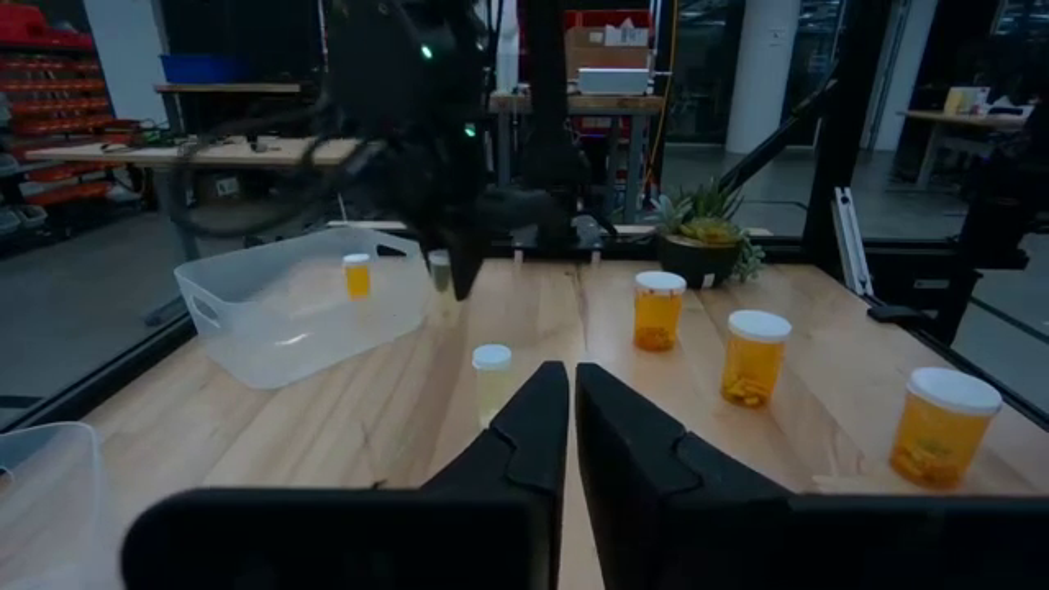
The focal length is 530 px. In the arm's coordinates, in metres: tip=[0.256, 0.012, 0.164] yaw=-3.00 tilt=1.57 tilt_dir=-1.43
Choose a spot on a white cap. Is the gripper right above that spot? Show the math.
White cap: at (953, 390)
Spot straight below the gripper: below the image
Error right in the image: about 0.253 m
Error up in the image: about 0.189 m
Image right, in the arm's axes = (cos(yaw), sin(yaw)) = (cos(-3.00), sin(-3.00)) = (-0.990, -0.141)
Image up, in the arm's axes = (-sin(yaw), cos(yaw)) = (0.141, -0.990)
Move = error right * image right + error up * image up = 0.253 * (-0.990, -0.141) + 0.189 * (0.141, -0.990) = (-0.224, -0.223) m
Goal = tip + move = (0.256, 0.012) + (-0.224, -0.223) = (0.032, -0.211) m
Length of the move = sqrt((-0.224)^2 + (-0.223)^2) = 0.316 m
Lined up (within 0.02 m)? 0.316 >= 0.02, so no
